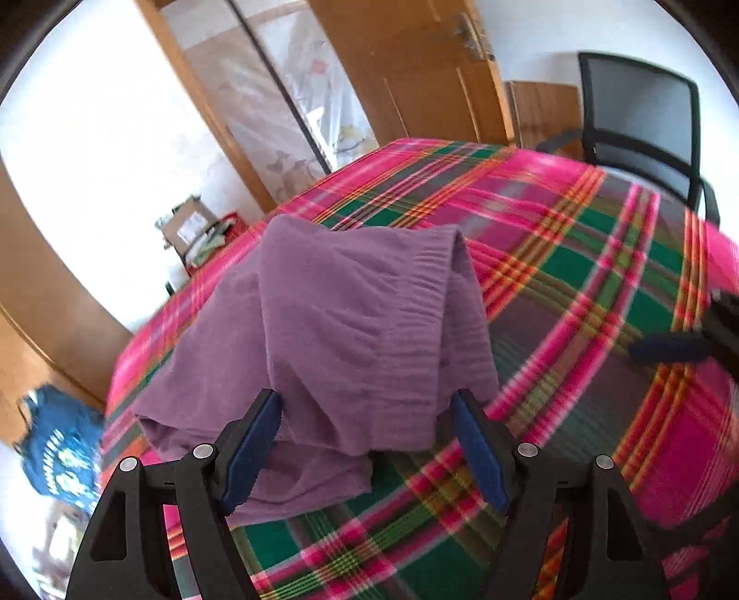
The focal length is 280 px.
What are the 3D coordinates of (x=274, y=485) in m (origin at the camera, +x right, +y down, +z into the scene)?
(-0.050, 0.090, 0.125)

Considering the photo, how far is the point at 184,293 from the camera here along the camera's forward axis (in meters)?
0.43

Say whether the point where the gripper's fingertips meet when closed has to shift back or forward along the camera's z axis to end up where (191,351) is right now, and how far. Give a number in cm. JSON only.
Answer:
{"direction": "forward", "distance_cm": 5.1}

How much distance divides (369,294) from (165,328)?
16.04 inches

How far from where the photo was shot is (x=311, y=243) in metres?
0.16

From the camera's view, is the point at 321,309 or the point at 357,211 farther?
the point at 357,211

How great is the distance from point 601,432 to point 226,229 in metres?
1.23

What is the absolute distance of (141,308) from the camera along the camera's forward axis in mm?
1118

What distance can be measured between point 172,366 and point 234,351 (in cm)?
7.1

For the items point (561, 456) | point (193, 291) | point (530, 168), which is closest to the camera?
point (561, 456)

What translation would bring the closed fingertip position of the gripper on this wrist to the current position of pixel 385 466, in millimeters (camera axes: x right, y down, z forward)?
(10, 47, 9)

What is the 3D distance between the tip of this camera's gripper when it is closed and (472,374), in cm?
5.6

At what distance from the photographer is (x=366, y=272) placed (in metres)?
0.16

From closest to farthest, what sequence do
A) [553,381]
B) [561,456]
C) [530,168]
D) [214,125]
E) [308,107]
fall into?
[561,456]
[553,381]
[530,168]
[214,125]
[308,107]

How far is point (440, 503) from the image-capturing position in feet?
0.38

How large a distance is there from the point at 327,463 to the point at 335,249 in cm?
12.0

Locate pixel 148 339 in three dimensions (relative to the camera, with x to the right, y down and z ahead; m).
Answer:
(-0.390, 0.041, 0.393)

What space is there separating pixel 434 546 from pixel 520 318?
14.5 centimetres

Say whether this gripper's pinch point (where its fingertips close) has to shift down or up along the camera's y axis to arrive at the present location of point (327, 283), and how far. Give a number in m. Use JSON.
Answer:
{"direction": "up", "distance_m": 0.052}

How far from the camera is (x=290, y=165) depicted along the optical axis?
1.44m

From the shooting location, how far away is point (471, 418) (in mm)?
91

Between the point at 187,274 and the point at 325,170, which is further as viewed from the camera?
the point at 325,170

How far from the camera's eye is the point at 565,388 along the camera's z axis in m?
0.13

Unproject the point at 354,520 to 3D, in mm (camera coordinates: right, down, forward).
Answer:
(-7, 111, 125)

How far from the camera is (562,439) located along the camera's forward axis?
0.366 feet

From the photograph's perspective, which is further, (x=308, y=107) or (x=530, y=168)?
(x=308, y=107)

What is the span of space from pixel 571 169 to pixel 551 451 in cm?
32.1
